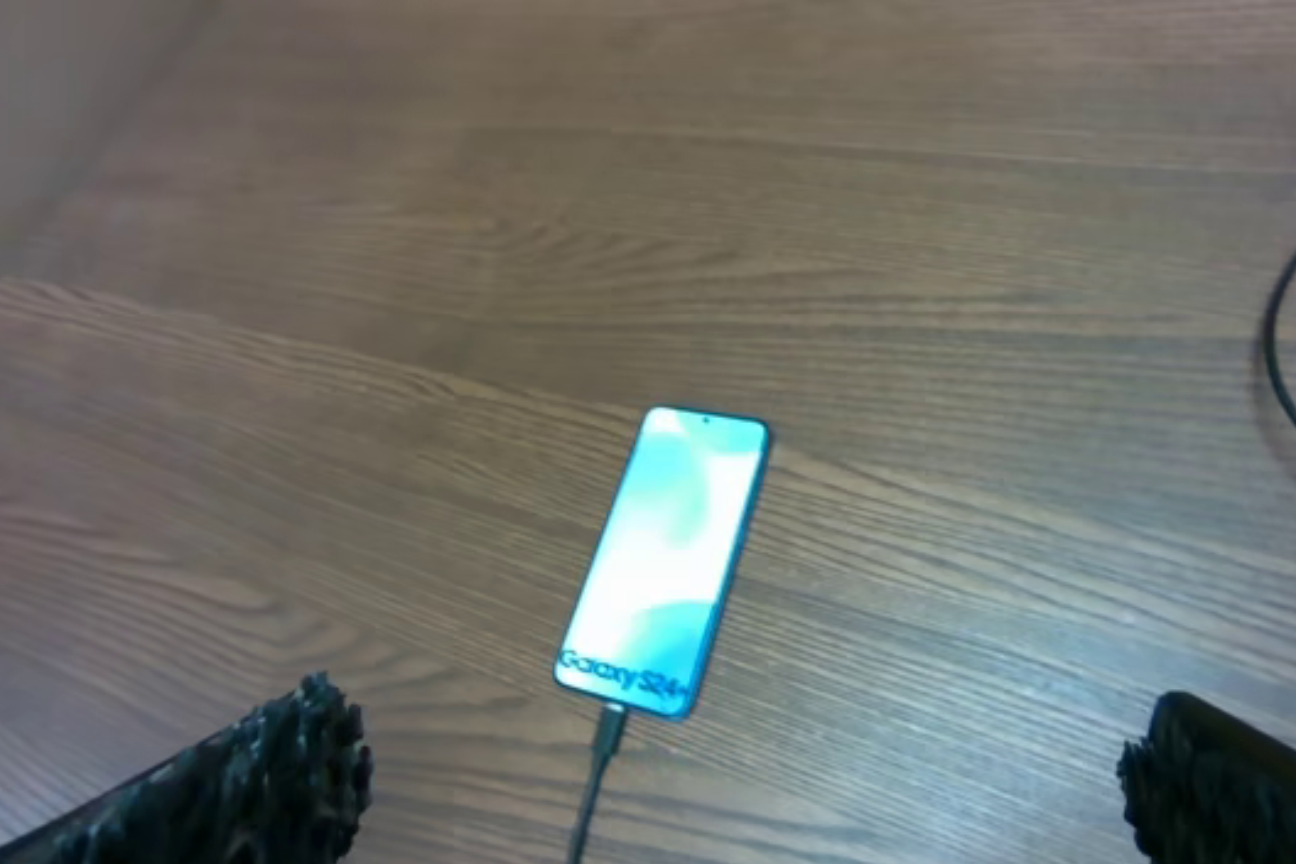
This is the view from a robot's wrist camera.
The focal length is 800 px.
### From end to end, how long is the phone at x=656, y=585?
15.6 cm

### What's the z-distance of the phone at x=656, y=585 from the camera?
40.5 cm

